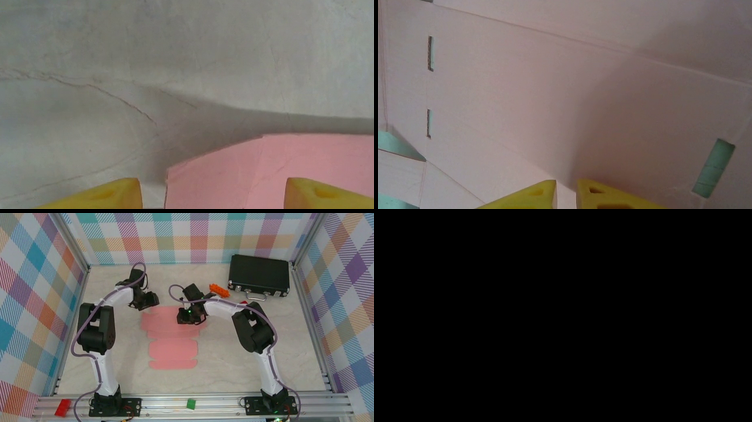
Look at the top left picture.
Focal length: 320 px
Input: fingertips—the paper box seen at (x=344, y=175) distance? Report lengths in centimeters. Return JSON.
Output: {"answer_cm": 8.7}
